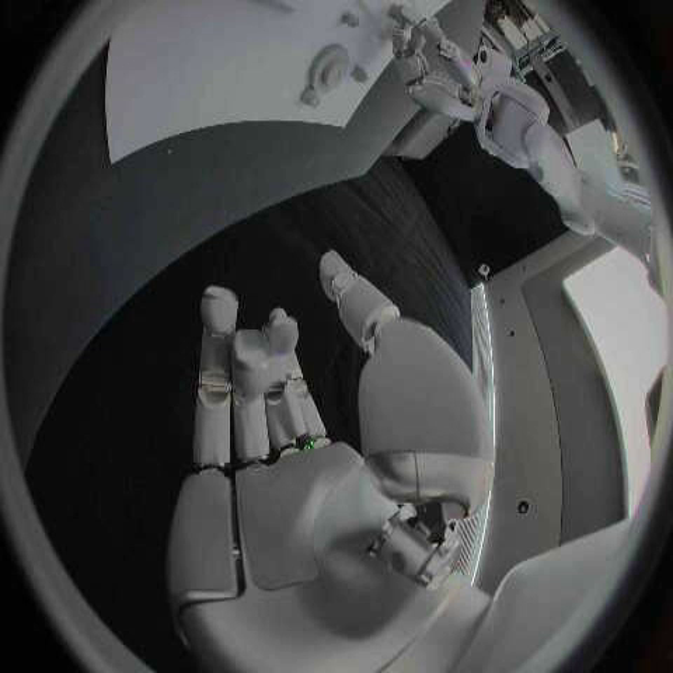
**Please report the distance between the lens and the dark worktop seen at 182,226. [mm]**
Roughly 200 mm.

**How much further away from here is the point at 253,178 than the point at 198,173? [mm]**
Roughly 96 mm.

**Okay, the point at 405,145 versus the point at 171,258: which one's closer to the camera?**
The point at 171,258.

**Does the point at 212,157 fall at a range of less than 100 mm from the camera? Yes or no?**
No.

